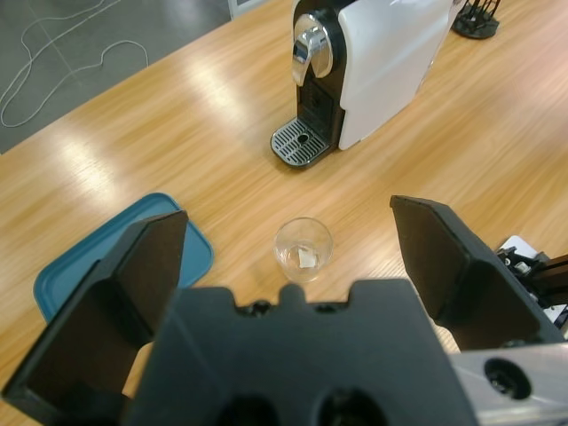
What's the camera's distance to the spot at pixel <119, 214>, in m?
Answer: 0.412 meters
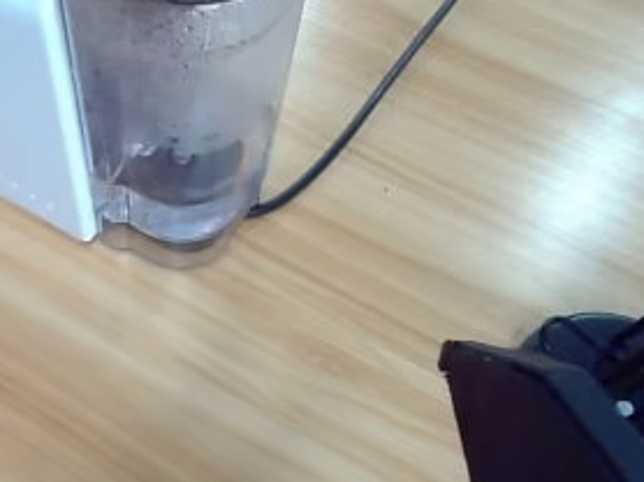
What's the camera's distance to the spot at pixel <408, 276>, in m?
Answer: 0.403 meters
